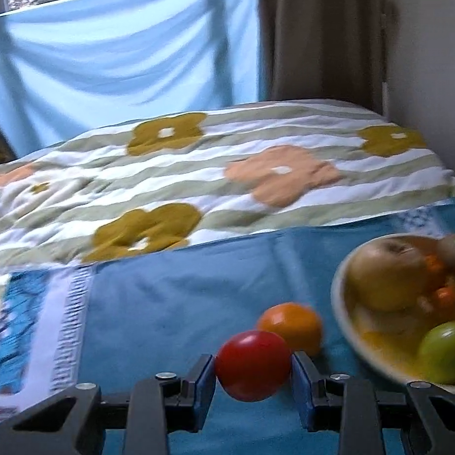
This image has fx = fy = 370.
Question: the red tomato how wide
Give it in millimeters. Number only.
Answer: 32

Question: Judging from the image, how far is the fruit bowl located at (341, 313) from the red tomato located at (253, 364), in millimeters? Number only.
Answer: 200

Question: Let me know the depth of the fruit bowl. Give it in millimeters. Number only.
Answer: 325

